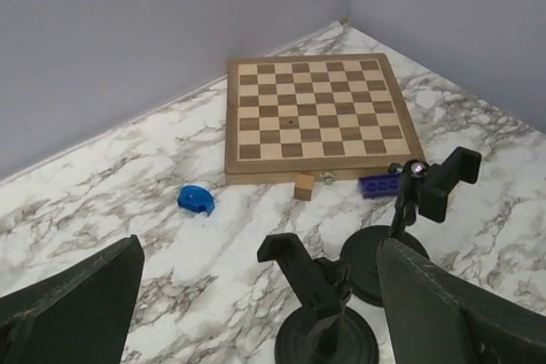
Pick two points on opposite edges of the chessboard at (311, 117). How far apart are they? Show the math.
Actual size ≈ 28.6 cm
Opposite edges: (226, 122), (407, 113)
Size in the image = √((407 - 226)² + (122 - 113)²) = 181 px
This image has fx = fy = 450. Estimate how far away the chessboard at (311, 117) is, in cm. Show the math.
Depth = focal length · actual size / size in the image = 450 · 28.6 / 181 = 71.1 cm
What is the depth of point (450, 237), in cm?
58.8
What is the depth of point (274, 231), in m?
0.595
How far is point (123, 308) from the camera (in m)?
0.133
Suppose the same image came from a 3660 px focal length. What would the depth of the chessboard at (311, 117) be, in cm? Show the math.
Depth = focal length · actual size / size in the image = 3660 · 28.6 / 181 = 578.3 cm
